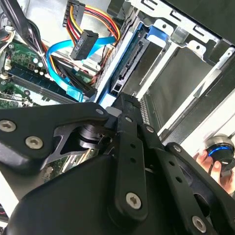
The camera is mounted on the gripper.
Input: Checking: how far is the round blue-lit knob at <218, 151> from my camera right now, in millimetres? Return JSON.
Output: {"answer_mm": 415}
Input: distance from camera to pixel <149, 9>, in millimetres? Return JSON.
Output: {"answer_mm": 144}
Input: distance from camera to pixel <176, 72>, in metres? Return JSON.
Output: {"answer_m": 0.284}
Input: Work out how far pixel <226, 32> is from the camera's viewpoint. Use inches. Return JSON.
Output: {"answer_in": 5.8}
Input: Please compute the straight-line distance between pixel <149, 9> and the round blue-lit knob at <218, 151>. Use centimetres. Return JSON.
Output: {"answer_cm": 36.5}
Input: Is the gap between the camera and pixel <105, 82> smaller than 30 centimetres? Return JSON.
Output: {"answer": true}
